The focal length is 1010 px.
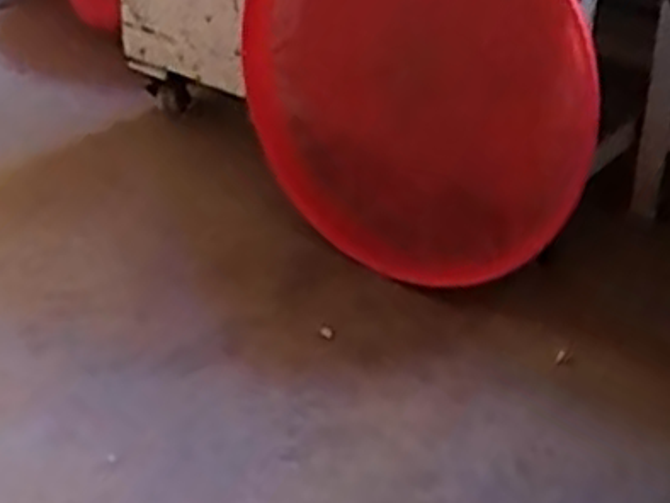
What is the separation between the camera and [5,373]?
3.659 feet

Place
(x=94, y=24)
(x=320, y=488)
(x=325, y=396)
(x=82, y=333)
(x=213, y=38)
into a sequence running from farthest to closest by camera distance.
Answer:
(x=94, y=24) > (x=213, y=38) > (x=82, y=333) > (x=325, y=396) > (x=320, y=488)

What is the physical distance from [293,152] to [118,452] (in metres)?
0.501

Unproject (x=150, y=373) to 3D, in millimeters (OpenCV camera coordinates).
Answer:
(-210, 138, 1161)

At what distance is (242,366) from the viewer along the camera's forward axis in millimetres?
1156

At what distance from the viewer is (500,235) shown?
3.996ft

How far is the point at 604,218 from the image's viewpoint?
4.817 feet

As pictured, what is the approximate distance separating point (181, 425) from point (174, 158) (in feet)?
2.034

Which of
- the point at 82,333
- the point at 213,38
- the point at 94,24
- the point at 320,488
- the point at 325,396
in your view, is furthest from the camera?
the point at 94,24

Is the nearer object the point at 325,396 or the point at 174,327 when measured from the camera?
the point at 325,396

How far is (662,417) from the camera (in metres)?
1.047

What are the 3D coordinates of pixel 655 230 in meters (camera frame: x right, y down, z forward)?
(0.449, -0.030, 1.396)

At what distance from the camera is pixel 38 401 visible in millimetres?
1093

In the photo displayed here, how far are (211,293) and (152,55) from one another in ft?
1.525

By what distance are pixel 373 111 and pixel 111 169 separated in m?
0.566

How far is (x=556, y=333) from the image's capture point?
120.0 cm

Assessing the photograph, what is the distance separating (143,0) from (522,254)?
71.6cm

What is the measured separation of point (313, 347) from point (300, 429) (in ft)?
0.447

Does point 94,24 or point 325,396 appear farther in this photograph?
point 94,24

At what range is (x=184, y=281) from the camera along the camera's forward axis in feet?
4.367

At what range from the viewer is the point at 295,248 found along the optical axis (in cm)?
136.8

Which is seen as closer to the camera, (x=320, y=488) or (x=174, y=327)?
(x=320, y=488)

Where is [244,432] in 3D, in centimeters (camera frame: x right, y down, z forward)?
(-9.4, 18.7, 105.5)
